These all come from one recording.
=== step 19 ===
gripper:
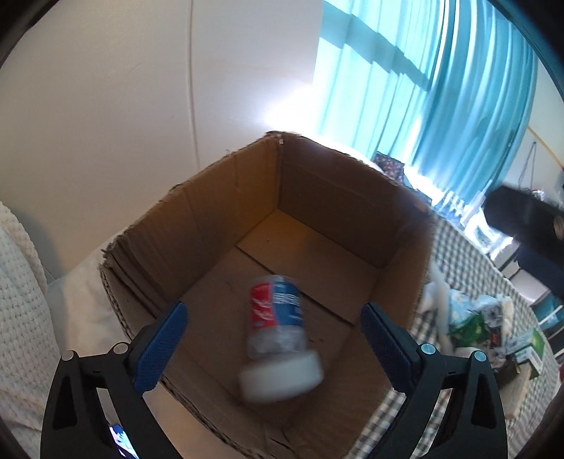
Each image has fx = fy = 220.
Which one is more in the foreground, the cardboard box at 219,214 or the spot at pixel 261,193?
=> The cardboard box at 219,214
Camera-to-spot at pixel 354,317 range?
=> 0.24 m
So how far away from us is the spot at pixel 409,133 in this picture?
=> 1.43 m
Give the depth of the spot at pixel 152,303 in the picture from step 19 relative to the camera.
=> 0.21 m
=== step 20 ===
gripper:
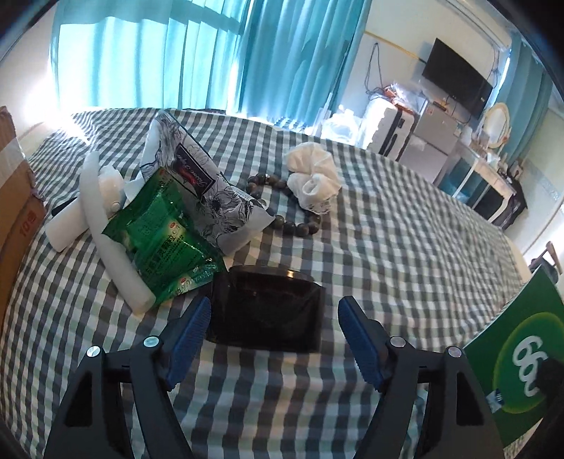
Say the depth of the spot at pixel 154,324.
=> 0.12 m
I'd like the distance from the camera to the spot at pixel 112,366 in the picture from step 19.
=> 0.05 m
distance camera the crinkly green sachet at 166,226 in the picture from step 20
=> 0.13 m
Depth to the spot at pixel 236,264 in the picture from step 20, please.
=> 0.16 m
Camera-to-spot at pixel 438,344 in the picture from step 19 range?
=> 0.22 m
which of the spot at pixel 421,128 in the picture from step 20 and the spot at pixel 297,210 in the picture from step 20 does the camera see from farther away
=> The spot at pixel 421,128 in the picture from step 20
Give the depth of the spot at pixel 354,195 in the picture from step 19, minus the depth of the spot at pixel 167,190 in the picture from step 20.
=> 0.10 m
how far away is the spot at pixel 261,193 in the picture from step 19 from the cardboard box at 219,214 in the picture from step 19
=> 0.07 m
